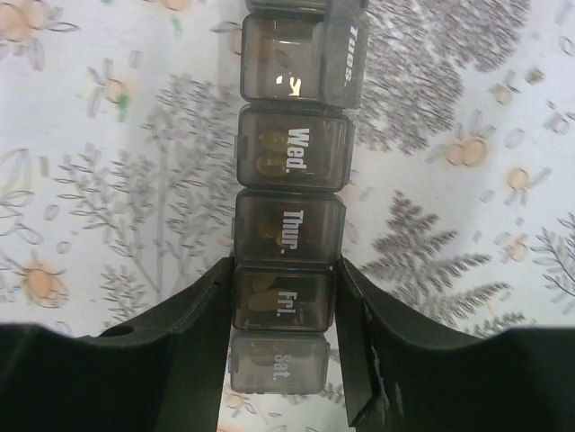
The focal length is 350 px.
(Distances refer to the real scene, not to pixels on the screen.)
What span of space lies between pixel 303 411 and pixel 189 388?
11.6 centimetres

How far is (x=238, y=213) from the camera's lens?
12.8 centimetres

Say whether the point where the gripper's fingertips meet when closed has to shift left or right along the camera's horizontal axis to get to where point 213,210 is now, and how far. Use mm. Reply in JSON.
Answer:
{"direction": "left", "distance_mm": 30}

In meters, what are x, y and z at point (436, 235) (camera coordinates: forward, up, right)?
(0.155, -0.007, 0.065)

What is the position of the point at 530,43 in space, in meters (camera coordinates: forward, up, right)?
(0.137, 0.069, 0.095)

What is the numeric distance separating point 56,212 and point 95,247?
0.02m

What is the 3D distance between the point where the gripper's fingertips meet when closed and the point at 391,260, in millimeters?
48

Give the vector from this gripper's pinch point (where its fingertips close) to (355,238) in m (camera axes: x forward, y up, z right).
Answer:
(0.005, 0.011, 0.031)

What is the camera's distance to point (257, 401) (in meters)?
0.17

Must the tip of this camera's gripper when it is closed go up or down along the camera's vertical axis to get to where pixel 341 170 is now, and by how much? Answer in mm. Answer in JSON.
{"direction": "up", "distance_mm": 37}

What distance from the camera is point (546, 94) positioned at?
0.14 metres

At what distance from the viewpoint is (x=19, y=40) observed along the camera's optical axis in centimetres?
12.9

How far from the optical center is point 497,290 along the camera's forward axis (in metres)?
0.16

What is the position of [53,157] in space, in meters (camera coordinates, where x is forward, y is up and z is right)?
(0.140, 0.025, -0.094)

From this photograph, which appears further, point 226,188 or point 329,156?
point 226,188

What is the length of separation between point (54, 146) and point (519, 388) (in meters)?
0.16

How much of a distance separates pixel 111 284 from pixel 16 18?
0.11 metres

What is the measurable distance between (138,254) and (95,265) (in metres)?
0.02

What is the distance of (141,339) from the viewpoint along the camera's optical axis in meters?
0.07

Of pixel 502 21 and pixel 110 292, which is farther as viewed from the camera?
pixel 110 292

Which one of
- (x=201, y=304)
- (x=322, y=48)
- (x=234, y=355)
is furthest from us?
(x=234, y=355)

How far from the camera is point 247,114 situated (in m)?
0.12

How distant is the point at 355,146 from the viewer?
0.472 feet

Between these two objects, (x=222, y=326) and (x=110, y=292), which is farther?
(x=110, y=292)

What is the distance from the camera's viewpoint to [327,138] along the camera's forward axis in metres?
0.12

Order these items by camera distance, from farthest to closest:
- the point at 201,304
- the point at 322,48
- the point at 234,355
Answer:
the point at 234,355
the point at 322,48
the point at 201,304

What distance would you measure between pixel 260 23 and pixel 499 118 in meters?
0.10
